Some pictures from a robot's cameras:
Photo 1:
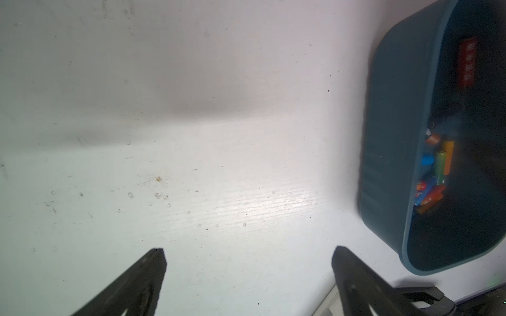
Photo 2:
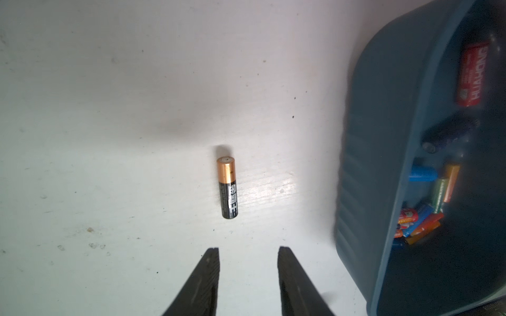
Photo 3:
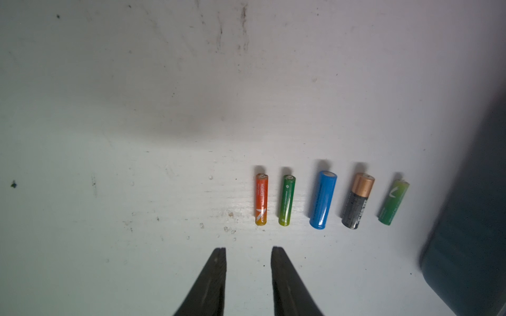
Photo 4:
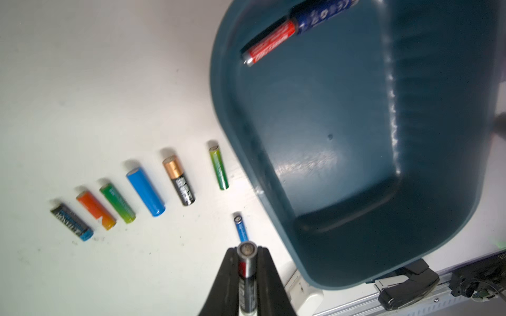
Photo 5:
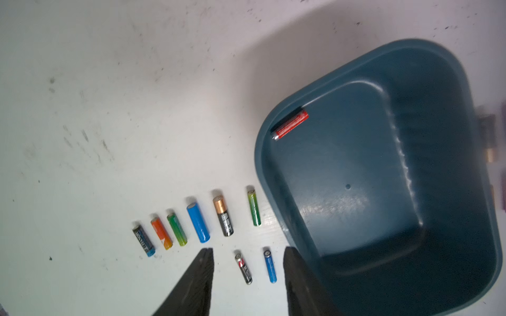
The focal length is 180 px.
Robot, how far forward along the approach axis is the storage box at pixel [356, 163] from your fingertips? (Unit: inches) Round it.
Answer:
5 inches
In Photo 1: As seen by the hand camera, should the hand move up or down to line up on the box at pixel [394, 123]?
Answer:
up
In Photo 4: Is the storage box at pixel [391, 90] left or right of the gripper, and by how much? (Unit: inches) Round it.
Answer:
right by 5 inches
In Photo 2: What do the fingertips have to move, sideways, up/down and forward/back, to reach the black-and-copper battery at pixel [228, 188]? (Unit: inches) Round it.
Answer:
left by 1 inch, up by 0 inches, forward by 2 inches
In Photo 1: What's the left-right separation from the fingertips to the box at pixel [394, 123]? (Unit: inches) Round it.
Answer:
right by 5 inches
